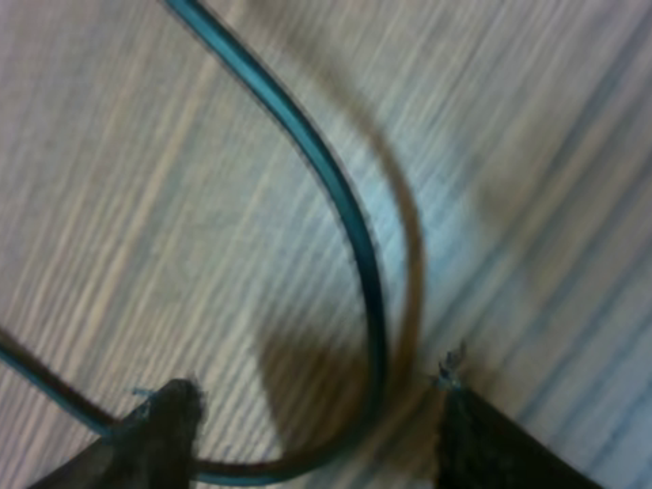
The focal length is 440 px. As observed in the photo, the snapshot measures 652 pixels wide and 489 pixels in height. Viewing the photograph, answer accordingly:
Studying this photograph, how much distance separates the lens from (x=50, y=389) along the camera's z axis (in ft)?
0.506

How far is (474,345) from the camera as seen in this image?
0.103 meters

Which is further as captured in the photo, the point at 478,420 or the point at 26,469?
the point at 26,469

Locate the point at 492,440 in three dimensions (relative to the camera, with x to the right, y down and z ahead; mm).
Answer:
(28, 33, 75)

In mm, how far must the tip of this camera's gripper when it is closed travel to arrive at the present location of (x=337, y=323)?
25

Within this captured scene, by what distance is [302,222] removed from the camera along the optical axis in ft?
0.385

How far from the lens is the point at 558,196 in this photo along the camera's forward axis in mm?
95

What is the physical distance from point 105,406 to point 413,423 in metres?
0.103

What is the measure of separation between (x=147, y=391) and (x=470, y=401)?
10.1 cm

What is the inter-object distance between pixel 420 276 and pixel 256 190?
0.050m

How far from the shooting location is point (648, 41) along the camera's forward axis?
8.8 cm

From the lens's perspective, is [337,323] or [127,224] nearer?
[337,323]

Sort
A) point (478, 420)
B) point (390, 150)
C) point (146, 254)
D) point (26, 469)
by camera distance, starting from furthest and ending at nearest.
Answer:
point (26, 469) > point (146, 254) > point (390, 150) > point (478, 420)

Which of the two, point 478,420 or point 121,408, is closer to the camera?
point 478,420

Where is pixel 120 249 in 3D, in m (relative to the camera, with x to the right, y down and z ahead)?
(-0.065, 0.001, 0.140)

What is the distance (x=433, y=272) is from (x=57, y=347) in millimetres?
131

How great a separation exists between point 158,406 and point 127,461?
13mm

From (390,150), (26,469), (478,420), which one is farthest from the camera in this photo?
(26,469)

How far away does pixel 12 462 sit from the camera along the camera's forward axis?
164mm

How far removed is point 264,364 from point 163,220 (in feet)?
0.173

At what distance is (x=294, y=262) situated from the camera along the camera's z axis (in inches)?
4.67

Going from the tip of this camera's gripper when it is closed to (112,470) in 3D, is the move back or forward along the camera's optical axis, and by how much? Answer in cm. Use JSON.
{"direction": "back", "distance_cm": 3.4}

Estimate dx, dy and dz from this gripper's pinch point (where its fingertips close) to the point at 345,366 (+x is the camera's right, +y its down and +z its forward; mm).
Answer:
(5, -3, 20)

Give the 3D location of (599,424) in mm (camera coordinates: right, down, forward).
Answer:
(59, 39, 95)

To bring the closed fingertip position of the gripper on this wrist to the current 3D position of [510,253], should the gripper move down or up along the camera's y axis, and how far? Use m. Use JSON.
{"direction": "up", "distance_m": 0.032}

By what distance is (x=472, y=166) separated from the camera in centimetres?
10.1

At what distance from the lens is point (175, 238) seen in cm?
13.2
